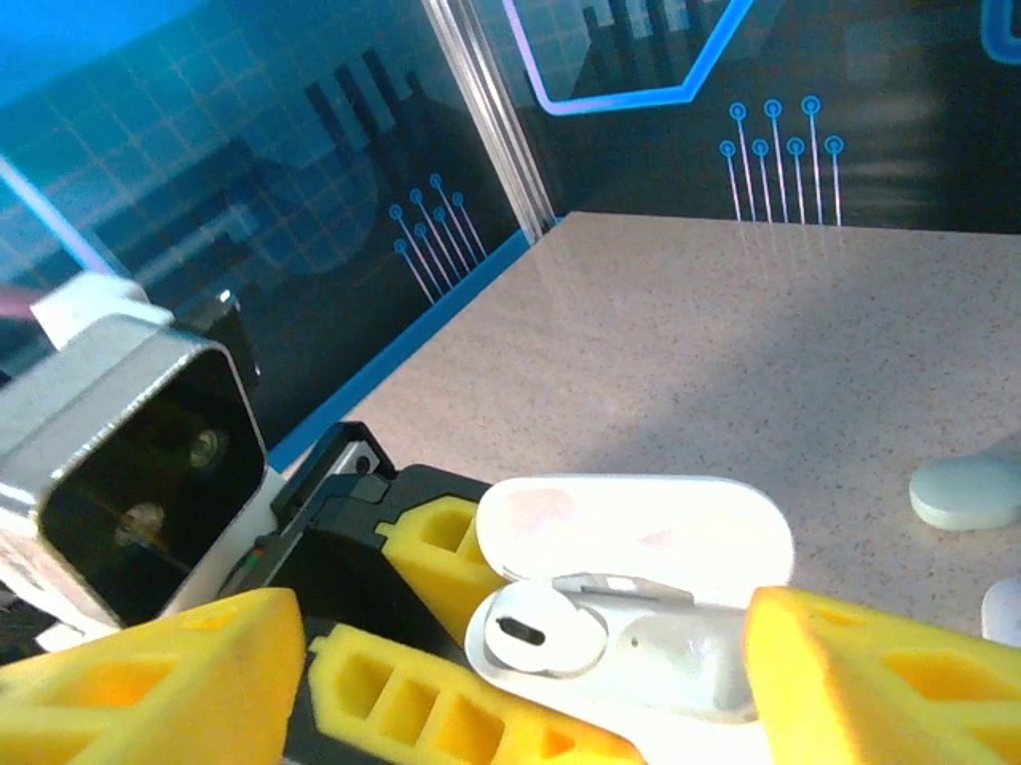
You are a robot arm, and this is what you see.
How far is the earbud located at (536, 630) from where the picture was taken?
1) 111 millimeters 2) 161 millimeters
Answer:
1) 111 millimeters
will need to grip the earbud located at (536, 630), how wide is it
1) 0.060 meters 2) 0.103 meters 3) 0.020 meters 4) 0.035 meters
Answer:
3) 0.020 meters
